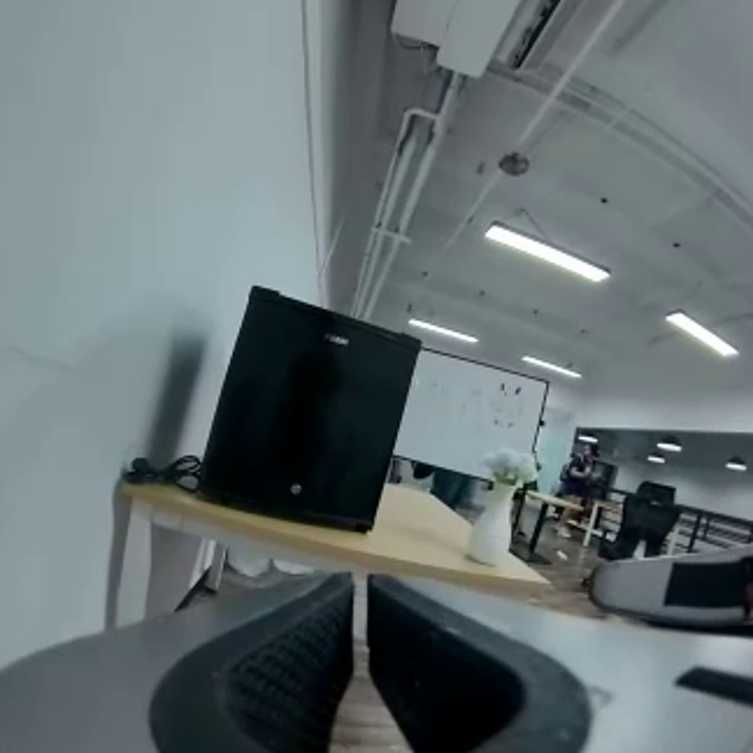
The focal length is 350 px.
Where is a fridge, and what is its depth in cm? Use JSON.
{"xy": [307, 414], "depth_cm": 78.4}
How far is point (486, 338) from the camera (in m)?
5.113
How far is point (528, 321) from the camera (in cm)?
495.2
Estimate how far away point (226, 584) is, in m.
1.782
